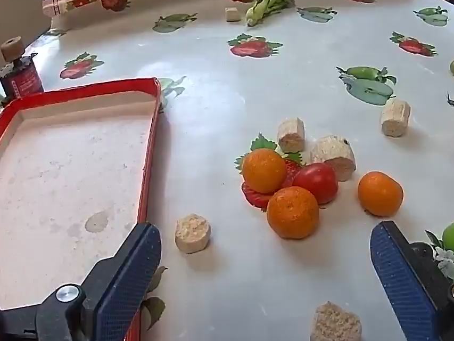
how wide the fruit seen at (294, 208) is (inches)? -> Approximately 1.4 inches.
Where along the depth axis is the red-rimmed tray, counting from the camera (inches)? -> Approximately 11.2 inches.
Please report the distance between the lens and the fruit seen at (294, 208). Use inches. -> Approximately 8.4 inches.
